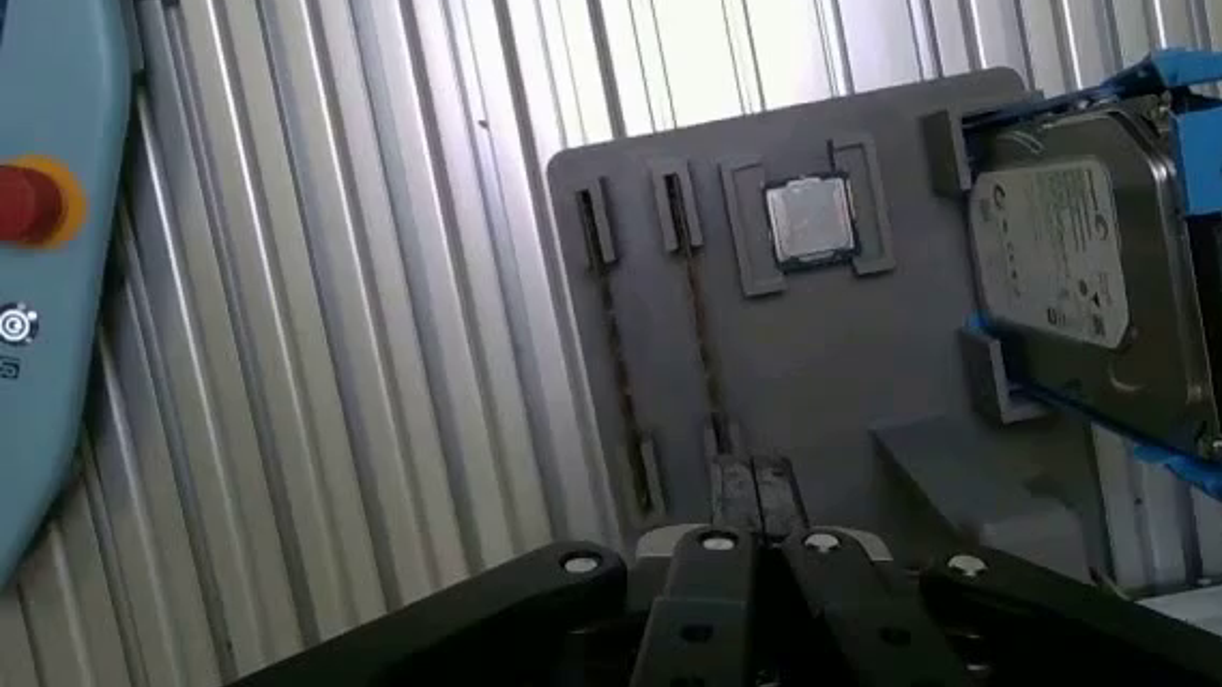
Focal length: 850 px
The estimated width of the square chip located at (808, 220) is 3 cm.
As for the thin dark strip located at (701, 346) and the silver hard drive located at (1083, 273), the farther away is the thin dark strip.
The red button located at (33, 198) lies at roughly 32 cm from the camera.
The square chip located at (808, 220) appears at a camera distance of 35 cm.
